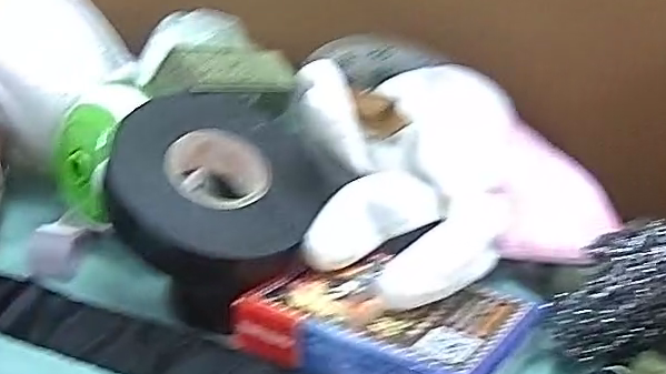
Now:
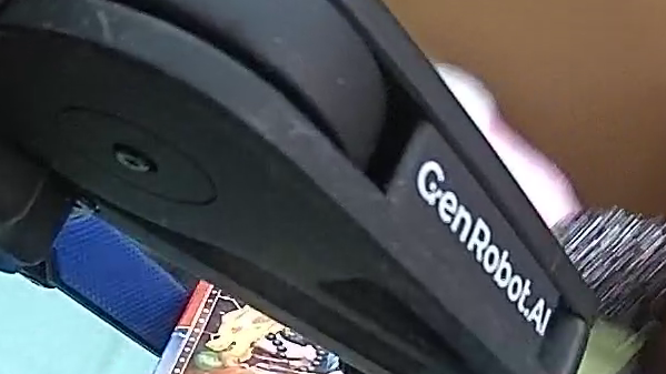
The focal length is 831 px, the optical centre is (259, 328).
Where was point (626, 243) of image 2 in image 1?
out of view
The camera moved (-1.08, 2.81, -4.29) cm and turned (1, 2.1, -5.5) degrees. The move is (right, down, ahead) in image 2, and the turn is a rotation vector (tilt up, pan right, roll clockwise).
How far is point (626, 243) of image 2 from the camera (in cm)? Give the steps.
In image 1: out of view, so can't triangulate
Estimated depth: about 32.5 cm
